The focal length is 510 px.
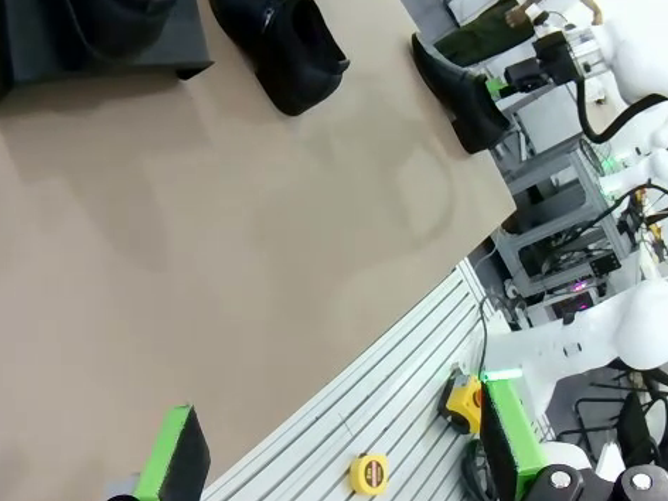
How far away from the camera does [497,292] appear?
8.911ft

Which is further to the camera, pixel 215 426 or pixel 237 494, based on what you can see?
pixel 237 494

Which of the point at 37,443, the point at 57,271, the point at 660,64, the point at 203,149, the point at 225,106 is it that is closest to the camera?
the point at 37,443

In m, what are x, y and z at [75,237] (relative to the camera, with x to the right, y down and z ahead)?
(-0.221, -0.012, 0.403)

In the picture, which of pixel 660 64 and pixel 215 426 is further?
pixel 660 64

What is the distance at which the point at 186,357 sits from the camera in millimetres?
439

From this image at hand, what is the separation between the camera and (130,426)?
0.379 metres

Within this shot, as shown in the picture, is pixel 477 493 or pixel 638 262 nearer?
pixel 477 493

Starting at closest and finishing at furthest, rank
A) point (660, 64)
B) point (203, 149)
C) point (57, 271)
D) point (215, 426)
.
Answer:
point (57, 271) → point (215, 426) → point (203, 149) → point (660, 64)

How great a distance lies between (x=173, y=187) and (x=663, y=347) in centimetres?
78.0

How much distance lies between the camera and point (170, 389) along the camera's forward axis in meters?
0.416

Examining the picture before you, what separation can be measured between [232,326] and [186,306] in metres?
0.051

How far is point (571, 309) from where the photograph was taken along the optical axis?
281.9 cm

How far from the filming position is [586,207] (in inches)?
95.38

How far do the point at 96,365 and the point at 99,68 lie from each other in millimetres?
254

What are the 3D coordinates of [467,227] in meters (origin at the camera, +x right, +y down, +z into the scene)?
(0.231, -0.041, 0.871)

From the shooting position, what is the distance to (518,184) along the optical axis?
8.360ft

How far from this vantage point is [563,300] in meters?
2.807

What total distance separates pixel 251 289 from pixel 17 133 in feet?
0.900

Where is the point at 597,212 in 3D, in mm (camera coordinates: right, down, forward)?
(1334, -194, 2373)

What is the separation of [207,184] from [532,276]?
2.553 meters

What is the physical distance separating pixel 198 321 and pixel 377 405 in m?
0.402

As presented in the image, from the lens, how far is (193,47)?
480mm
